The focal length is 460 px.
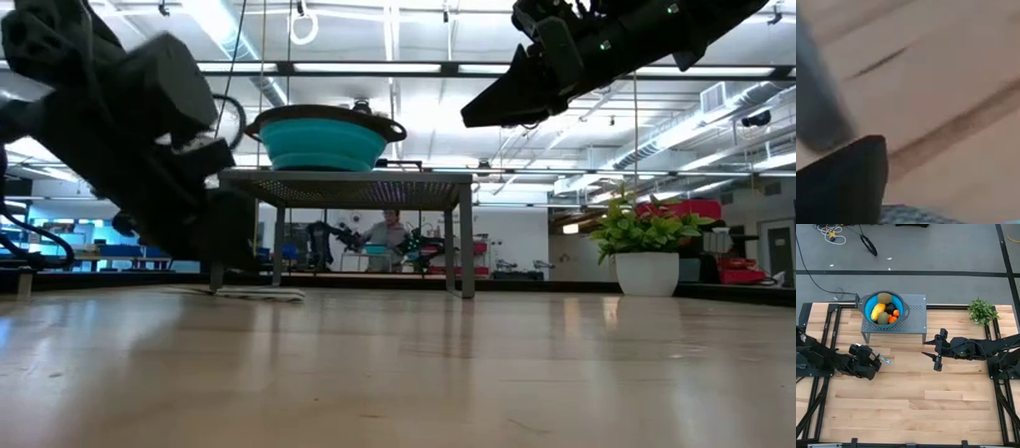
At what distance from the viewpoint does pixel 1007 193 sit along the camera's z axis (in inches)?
5.53

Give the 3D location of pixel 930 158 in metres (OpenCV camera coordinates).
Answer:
(0.008, 0.015, 0.154)

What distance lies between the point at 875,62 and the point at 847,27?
25 millimetres

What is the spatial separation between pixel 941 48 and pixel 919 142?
41 millimetres

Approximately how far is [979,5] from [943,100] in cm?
4.8

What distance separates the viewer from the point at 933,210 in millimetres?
144

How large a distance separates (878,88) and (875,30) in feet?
0.10

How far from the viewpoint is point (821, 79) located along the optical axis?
183mm

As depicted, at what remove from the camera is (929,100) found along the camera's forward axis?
0.17 metres

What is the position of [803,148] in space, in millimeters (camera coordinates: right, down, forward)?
(-34, 12, 166)

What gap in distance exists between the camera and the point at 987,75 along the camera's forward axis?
165mm

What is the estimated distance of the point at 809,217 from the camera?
7.7 cm

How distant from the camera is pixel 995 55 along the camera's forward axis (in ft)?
0.56

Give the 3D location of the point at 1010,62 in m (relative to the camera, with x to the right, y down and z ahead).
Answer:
(0.038, -0.018, 0.165)

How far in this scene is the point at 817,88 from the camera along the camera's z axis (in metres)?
0.14

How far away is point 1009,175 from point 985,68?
0.04 metres

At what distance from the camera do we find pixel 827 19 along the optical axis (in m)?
0.20

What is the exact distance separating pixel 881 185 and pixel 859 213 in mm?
14
